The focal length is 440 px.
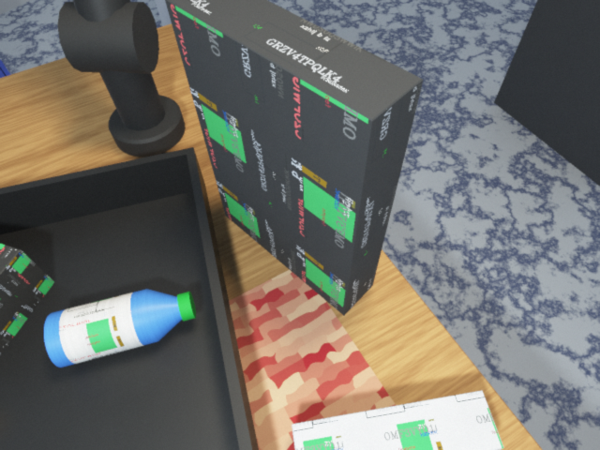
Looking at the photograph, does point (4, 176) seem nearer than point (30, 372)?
No

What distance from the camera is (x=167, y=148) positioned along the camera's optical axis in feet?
2.16

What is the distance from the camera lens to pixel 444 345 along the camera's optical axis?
0.49 metres

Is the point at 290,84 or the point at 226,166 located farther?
the point at 226,166

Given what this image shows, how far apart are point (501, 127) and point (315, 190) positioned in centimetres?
175.7

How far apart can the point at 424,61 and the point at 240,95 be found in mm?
2016

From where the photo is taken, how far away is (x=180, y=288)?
531 millimetres

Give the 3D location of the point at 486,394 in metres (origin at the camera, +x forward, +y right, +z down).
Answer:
(0.456, 0.193, 0.176)

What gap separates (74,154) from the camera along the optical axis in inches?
26.29

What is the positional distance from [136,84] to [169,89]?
171 millimetres

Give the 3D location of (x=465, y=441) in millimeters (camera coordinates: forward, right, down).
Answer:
(390, 147, 192)

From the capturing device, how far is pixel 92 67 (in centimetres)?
54.9

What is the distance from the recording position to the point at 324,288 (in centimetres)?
49.7

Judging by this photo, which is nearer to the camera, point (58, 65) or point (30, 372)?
point (30, 372)

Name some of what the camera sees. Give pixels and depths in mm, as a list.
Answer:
- bottle (113, 325): 448 mm
- box (298, 136): 335 mm

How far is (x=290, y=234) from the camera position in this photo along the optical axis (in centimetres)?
47.1

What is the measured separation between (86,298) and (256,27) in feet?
1.25

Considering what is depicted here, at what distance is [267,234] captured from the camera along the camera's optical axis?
521mm
